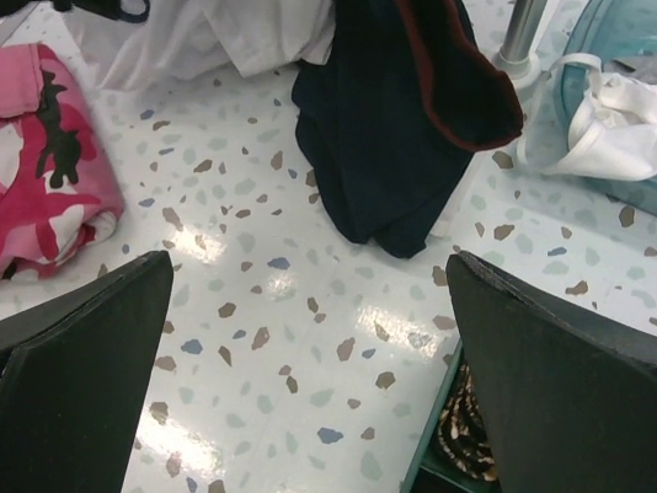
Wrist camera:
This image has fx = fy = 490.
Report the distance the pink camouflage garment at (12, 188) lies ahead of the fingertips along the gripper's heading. Roughly 0.221 m.
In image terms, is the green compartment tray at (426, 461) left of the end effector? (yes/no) No.
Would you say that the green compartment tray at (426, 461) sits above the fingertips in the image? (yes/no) No.
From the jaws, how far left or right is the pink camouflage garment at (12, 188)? Left by 0.282 m.
